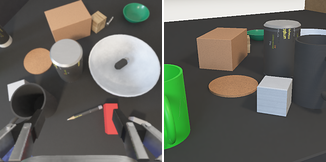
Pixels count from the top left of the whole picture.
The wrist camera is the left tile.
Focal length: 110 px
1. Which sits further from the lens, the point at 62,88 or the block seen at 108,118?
the point at 62,88
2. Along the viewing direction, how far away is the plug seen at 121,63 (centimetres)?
around 30.9 centimetres
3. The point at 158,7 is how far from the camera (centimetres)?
around 41.8 centimetres
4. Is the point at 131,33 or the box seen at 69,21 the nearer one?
the box seen at 69,21
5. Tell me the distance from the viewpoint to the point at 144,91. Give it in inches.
around 10.0 inches
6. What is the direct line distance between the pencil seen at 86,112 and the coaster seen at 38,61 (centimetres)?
around 22.5 centimetres
